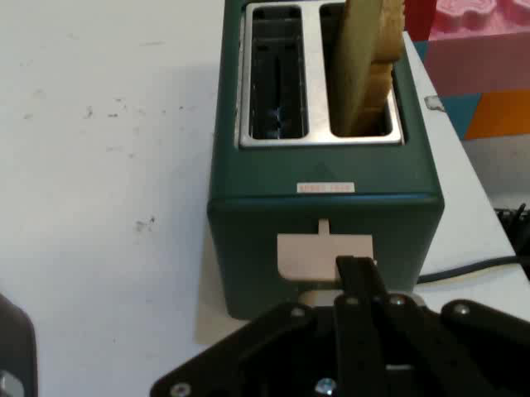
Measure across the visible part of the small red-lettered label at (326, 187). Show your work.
Physical size ≈ 3.0 cm
Edges: (296, 188), (354, 187)
Size in pixels = √((354 − 296)² + (188 − 187)²) = 58 px
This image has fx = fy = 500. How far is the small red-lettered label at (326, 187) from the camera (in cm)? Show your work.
Depth = focal length × physical size / size in pixels = 500 × 3.0 / 58 = 25.9 cm
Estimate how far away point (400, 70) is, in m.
0.314
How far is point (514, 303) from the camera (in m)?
0.385
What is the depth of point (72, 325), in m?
0.389
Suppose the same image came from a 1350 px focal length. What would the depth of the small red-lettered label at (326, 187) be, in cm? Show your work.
Depth = focal length × physical size / size in pixels = 1350 × 3.0 / 58 = 69.8 cm
